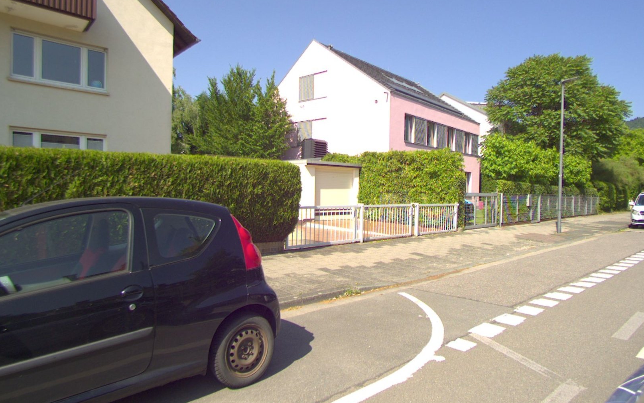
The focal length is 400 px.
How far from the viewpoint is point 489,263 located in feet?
29.6

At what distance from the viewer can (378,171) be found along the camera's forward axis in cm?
1727

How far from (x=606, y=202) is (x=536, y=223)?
1389cm

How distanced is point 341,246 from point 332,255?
3.44 ft

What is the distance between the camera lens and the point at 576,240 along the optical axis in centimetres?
1348

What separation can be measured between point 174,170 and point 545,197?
19.7 m

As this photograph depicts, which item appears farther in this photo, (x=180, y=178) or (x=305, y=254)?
(x=305, y=254)

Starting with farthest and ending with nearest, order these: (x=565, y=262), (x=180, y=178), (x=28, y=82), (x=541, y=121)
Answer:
(x=541, y=121), (x=28, y=82), (x=565, y=262), (x=180, y=178)

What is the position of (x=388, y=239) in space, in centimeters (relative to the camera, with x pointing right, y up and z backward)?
(193, -106, -1161)

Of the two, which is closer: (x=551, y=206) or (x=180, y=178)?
(x=180, y=178)

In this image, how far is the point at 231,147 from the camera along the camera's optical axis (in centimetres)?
2314

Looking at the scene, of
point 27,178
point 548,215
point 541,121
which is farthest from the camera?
point 541,121

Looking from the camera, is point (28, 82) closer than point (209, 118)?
Yes

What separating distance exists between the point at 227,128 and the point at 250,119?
6.87 feet

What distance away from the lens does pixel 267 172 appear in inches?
321

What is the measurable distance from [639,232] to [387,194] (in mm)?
10202

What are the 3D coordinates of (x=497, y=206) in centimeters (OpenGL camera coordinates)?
(783, -21, -1788)

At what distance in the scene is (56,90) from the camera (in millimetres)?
11944

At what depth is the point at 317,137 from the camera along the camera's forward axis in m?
25.3

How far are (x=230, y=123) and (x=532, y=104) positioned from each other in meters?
21.1

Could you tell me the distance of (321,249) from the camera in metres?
9.46

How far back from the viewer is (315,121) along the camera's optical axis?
25441mm

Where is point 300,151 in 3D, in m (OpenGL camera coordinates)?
(-1.45, 3.25, -26.25)
